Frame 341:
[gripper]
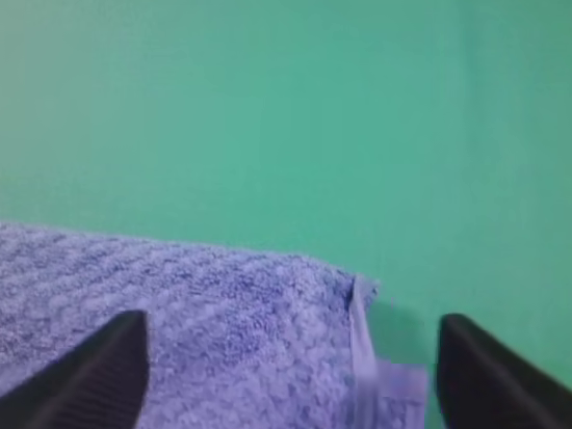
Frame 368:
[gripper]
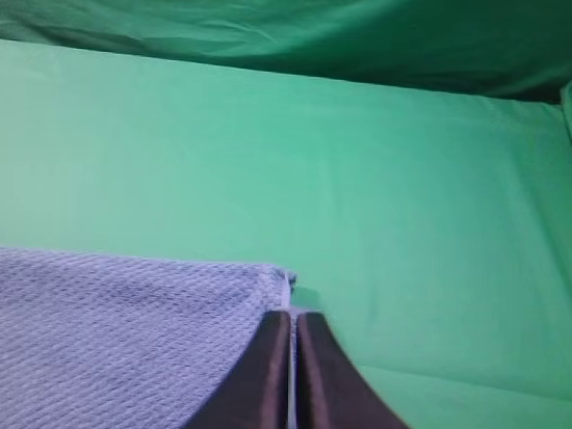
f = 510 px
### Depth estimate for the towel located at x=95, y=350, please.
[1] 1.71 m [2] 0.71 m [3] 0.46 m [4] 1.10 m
3

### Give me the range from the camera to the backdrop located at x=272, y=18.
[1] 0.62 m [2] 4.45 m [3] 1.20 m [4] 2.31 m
1

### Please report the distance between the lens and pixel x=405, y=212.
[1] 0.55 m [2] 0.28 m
1

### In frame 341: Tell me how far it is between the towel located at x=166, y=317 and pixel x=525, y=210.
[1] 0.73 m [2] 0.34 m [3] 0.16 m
3

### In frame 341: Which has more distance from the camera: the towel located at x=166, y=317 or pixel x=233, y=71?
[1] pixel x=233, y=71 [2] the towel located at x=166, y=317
1

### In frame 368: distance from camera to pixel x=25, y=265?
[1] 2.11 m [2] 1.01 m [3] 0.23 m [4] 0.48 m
4

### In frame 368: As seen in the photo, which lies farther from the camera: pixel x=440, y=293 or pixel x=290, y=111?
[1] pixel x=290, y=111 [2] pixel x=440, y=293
1

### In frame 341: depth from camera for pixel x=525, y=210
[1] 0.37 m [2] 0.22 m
2

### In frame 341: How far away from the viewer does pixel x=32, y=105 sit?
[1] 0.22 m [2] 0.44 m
1

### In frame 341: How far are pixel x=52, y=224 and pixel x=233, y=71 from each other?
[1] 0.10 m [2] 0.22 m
1

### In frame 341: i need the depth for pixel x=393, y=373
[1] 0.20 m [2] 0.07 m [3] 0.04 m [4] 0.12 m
1

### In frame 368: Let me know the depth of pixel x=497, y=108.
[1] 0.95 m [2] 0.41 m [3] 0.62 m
3

